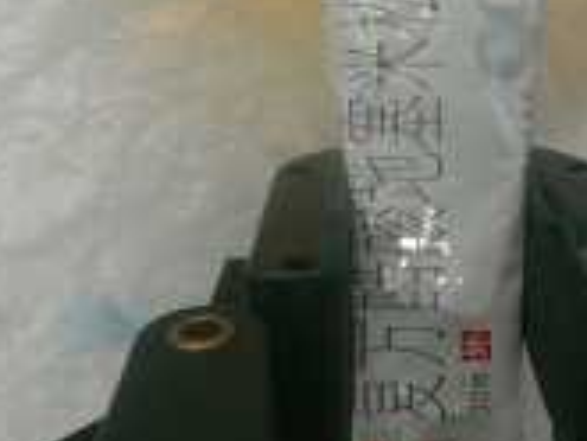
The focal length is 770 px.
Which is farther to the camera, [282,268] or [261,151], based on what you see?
[261,151]

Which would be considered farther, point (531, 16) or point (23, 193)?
point (23, 193)

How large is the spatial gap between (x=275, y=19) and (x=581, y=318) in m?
0.11

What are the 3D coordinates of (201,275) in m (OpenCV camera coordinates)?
(-0.016, 0.010, 0.139)

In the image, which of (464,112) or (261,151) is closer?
(464,112)

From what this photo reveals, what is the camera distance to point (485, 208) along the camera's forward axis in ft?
0.30

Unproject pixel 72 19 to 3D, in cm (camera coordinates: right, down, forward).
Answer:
(-4.5, -4.1, 16.9)

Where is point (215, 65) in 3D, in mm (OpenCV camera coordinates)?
(-15, -31, 162)

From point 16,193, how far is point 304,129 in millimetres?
54

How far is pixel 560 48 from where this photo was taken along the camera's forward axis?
0.532 ft

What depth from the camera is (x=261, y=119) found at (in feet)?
0.51

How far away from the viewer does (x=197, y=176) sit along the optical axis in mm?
149

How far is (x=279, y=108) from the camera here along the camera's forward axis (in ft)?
0.51

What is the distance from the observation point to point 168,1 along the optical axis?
0.560 feet

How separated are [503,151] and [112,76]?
0.10 metres

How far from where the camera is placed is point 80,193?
0.15 m

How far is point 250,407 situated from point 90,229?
0.09 meters

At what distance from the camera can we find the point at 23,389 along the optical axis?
13.0cm

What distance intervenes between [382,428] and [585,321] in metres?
0.03

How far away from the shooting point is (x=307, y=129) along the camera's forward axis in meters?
0.15

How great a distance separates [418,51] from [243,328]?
38 millimetres
